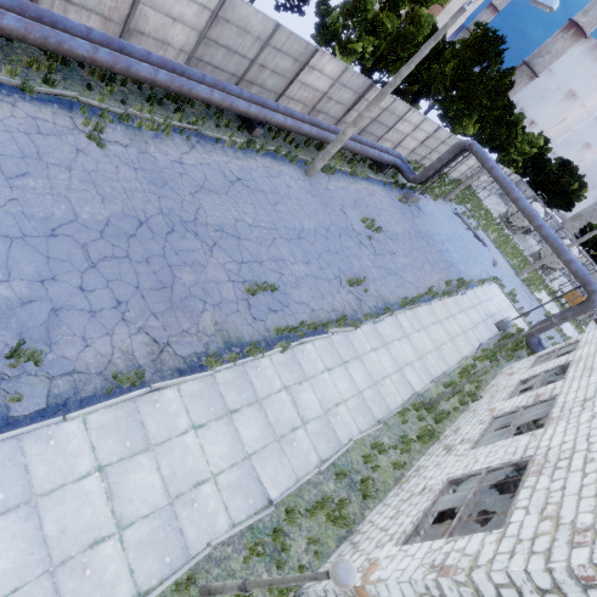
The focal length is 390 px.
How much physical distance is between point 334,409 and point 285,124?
12.9 m

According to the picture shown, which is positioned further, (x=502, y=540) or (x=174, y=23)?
(x=174, y=23)

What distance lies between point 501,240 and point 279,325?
3741 cm

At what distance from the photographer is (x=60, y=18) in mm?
10267

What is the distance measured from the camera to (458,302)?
23.3 metres

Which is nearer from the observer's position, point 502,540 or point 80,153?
point 502,540

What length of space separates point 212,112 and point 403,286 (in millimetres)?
11802

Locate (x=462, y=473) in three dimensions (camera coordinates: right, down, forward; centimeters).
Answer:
(383, 410, 975)

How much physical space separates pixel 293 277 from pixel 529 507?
876 cm

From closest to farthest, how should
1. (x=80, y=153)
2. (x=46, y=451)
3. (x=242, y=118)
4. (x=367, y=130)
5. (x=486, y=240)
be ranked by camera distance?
(x=46, y=451)
(x=80, y=153)
(x=242, y=118)
(x=367, y=130)
(x=486, y=240)

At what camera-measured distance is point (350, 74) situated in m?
21.4

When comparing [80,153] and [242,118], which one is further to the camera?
[242,118]

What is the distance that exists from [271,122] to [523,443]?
14.9 m

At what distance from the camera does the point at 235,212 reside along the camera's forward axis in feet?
43.4

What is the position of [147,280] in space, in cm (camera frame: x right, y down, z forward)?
(-371, -47, 924)

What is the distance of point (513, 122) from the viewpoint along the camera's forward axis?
4964 centimetres

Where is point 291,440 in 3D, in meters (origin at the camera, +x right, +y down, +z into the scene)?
(-0.22, 3.44, 9.68)

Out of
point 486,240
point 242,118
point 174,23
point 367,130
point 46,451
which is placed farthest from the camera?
point 486,240

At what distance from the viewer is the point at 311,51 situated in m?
18.3

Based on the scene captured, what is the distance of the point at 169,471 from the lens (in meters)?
7.32

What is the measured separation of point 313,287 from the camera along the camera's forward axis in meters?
14.0

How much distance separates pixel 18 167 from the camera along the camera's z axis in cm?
839

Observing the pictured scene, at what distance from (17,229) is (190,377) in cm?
480
